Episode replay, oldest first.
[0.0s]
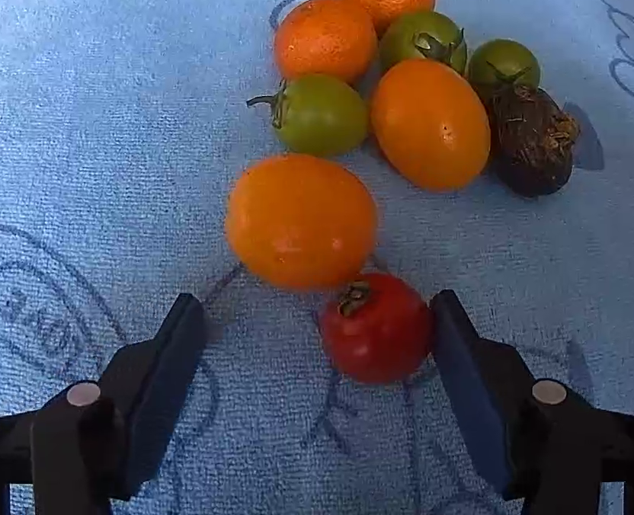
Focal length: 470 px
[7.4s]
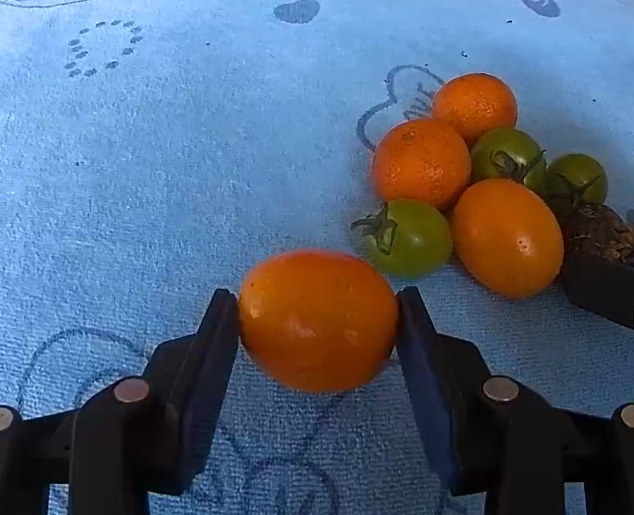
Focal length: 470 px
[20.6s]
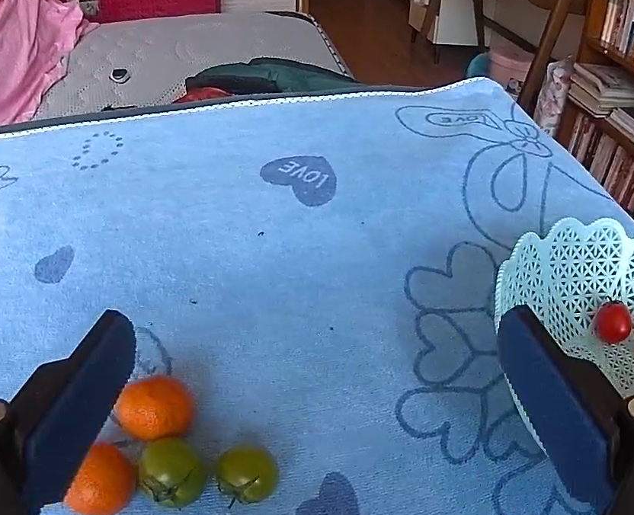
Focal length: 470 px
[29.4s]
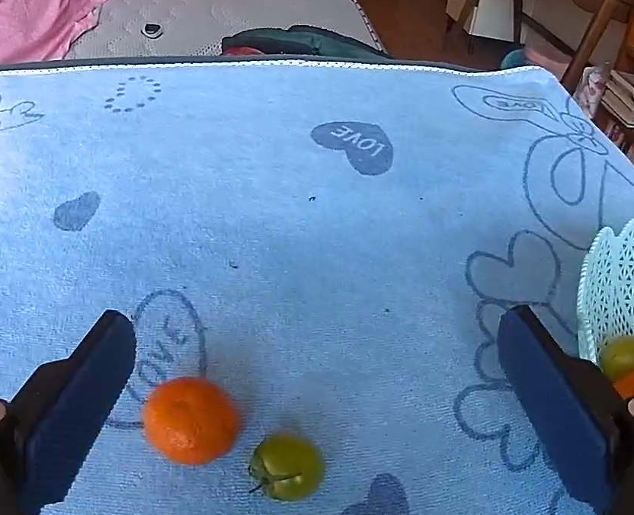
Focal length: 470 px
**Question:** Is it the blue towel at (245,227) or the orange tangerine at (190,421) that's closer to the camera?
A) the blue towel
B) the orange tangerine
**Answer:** B)

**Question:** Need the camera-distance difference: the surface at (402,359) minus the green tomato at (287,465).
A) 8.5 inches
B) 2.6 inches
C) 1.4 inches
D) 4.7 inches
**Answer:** B)

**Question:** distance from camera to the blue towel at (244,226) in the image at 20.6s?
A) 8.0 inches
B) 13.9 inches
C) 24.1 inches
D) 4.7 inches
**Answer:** B)

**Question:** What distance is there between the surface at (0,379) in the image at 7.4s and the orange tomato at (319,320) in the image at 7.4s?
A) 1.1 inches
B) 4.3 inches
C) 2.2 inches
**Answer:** B)

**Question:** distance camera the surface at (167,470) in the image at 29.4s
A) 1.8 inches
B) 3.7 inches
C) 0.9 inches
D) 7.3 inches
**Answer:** D)

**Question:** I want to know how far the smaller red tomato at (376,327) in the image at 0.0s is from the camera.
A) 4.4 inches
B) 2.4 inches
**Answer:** A)

